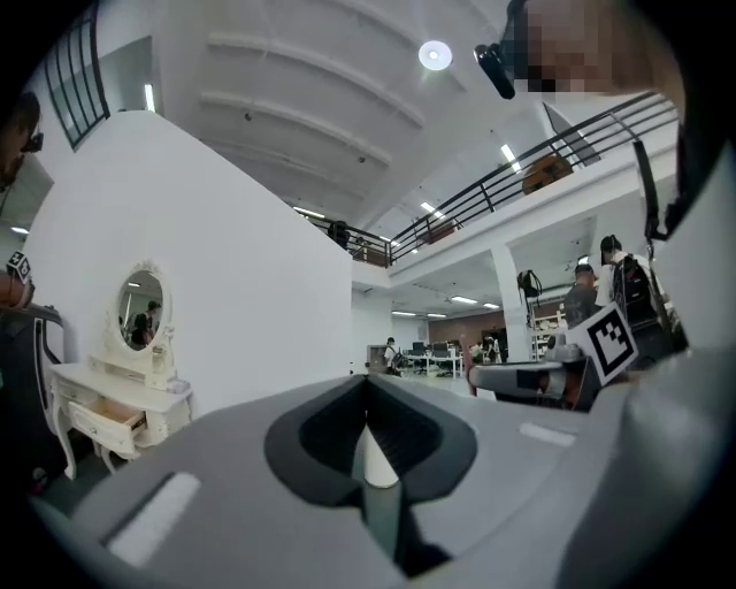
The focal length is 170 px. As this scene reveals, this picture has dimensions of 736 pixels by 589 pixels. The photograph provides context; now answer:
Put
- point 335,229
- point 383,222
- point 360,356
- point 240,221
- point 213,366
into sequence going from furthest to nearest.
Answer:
point 383,222 → point 360,356 → point 335,229 → point 240,221 → point 213,366

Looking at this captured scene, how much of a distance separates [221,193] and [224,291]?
91.0 centimetres

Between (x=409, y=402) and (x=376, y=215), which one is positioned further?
(x=376, y=215)

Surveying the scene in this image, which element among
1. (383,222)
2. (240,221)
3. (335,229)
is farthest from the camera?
(383,222)

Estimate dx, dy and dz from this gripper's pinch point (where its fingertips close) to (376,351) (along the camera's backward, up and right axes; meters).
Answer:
(-4.580, -1.551, 0.266)

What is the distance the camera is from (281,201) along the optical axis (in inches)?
57.56

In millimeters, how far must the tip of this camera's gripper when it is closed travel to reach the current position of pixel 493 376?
140

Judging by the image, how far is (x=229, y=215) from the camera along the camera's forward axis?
117.7cm

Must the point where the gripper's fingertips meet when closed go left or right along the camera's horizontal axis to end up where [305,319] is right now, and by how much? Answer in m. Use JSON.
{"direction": "left", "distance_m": 0.510}

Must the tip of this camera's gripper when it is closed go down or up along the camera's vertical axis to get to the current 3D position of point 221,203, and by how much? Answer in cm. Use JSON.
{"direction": "up", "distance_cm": 83.9}

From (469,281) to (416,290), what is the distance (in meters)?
1.380

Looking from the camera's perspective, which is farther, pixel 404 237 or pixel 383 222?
pixel 383 222

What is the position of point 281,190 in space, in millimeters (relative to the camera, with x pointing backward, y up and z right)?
(-5016, 3482, -2873)

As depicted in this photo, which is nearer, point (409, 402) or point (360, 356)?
point (409, 402)

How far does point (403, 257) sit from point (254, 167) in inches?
204.40

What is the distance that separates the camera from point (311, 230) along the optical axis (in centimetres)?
157.5

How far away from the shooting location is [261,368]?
110.2 cm

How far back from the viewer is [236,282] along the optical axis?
113.6cm

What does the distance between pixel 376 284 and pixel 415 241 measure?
133.9cm

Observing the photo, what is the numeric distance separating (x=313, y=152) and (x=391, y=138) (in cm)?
218.1

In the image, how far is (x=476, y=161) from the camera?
387.7 cm

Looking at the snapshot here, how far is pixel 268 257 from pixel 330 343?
89.2 centimetres

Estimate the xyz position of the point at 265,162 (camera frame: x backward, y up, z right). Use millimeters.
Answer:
(-4005, 3885, -3007)

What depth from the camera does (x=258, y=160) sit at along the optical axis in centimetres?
386.3

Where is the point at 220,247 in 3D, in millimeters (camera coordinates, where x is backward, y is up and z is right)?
(-1104, 359, -1145)

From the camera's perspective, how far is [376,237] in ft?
13.360

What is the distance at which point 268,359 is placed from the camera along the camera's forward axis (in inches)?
45.14
